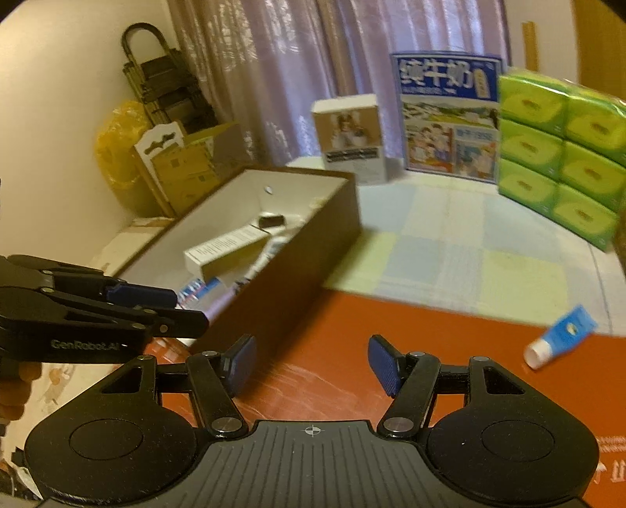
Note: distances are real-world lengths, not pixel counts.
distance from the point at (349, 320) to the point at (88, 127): 1.705 metres.
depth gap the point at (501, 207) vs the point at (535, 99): 0.162 metres.
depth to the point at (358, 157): 0.576 metres.
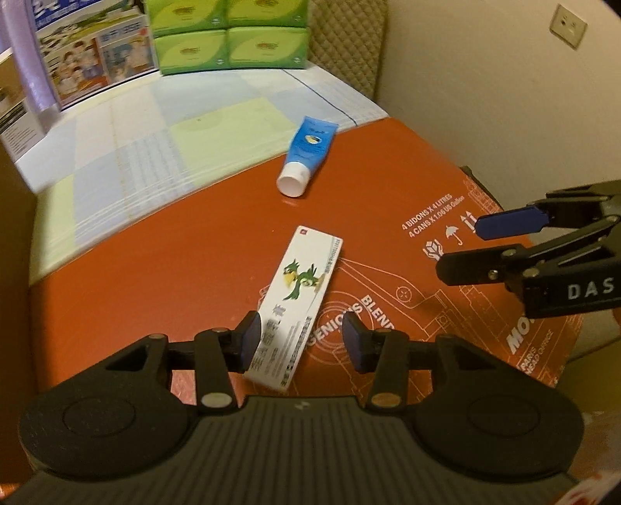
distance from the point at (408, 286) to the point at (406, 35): 0.841 metres.
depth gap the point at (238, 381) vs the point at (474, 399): 0.134 metres.
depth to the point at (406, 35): 0.675 metres.
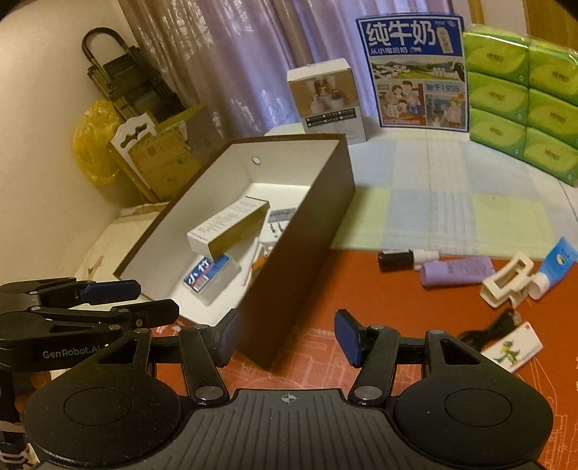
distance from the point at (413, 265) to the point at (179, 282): 0.387 metres.
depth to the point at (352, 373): 0.279 metres.
